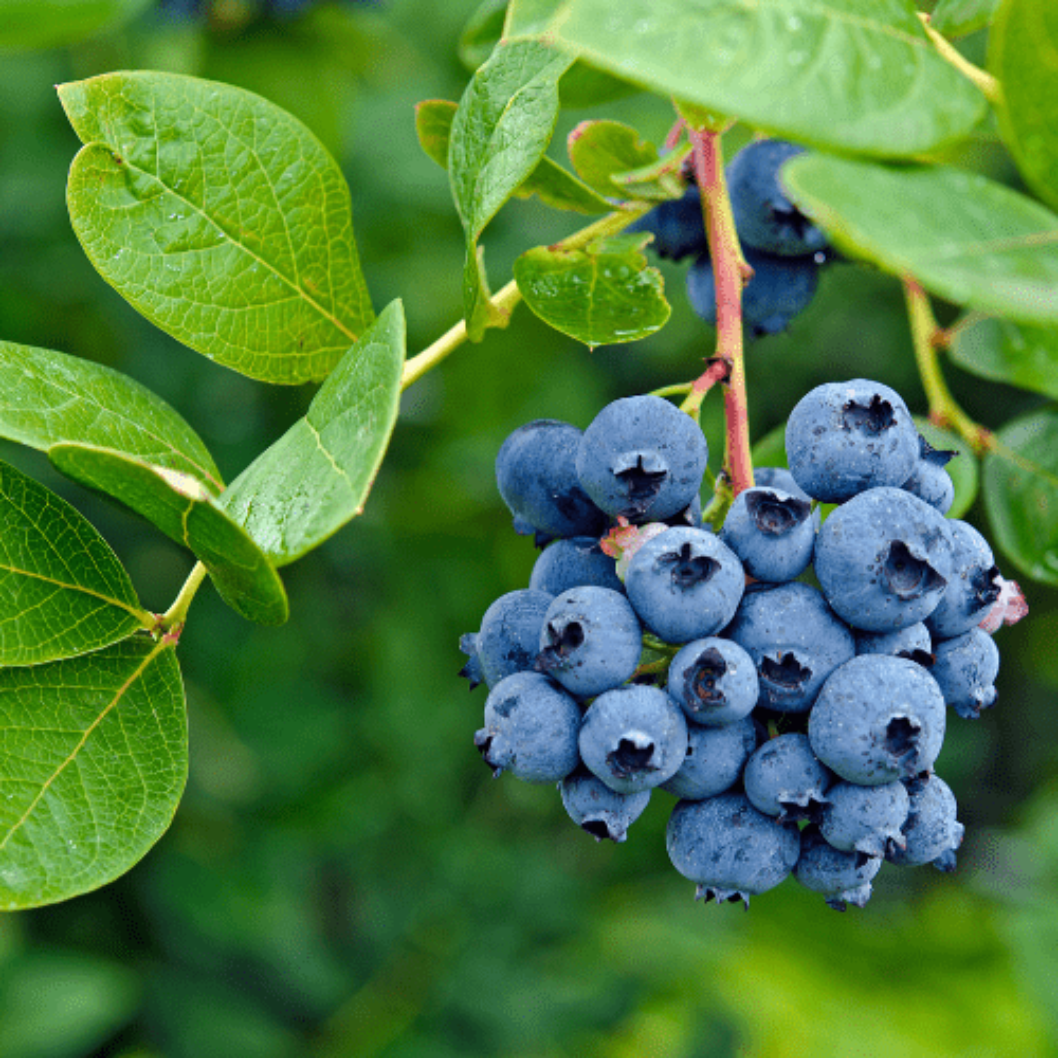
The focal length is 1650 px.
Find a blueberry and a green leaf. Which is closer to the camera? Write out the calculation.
Blueberry: pixel (883, 559), depth ≈ 17.1 cm
Green leaf: pixel (216, 221), depth ≈ 20.3 cm
Comparison: 17.1 < 20.3
Closer: blueberry
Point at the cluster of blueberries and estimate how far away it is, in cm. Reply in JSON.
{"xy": [743, 642], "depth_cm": 17.7}
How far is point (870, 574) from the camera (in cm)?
17.1
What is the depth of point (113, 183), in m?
0.20
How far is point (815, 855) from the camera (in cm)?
18.2
